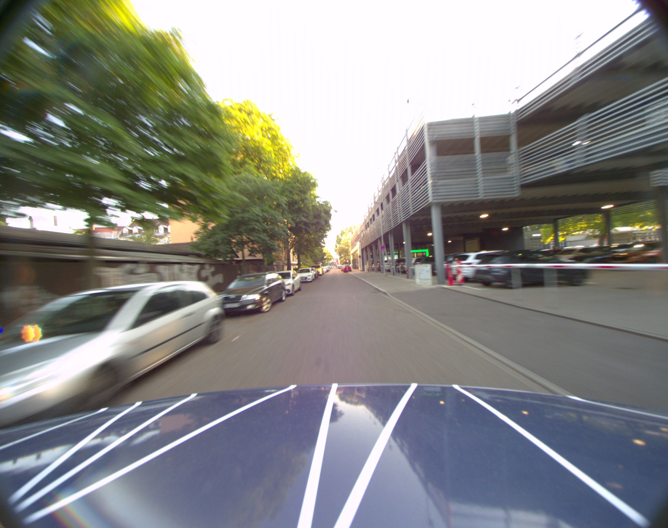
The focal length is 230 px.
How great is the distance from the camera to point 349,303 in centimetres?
999

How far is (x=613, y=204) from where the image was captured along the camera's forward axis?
819 inches

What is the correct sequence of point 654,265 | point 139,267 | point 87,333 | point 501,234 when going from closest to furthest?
point 87,333 → point 139,267 → point 654,265 → point 501,234

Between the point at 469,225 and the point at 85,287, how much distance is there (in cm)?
3151

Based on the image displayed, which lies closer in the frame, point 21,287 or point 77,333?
point 77,333

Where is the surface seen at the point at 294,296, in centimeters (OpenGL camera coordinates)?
(-236, -173, -1354)

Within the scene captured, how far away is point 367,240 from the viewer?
1490 inches

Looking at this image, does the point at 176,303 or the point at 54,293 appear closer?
the point at 176,303

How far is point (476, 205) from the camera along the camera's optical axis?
17.4 m

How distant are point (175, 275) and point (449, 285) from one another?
493 inches

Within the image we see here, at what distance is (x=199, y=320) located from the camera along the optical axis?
182 inches

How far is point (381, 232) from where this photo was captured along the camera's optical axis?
83.0ft

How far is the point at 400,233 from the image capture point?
1094 inches

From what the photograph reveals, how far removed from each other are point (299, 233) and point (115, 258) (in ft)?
59.6

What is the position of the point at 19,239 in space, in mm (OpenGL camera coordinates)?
(-9942, 858, -7383)

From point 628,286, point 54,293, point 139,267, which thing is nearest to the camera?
point 54,293

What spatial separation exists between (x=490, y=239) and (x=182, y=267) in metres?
36.3

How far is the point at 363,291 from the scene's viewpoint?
14.3 metres

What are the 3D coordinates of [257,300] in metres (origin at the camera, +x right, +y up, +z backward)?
(-2.64, -1.15, -7.97)

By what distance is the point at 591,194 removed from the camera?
55.6ft

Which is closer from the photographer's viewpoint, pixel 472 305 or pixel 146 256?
pixel 472 305

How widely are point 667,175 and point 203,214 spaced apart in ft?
72.4

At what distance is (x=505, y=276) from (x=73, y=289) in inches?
545
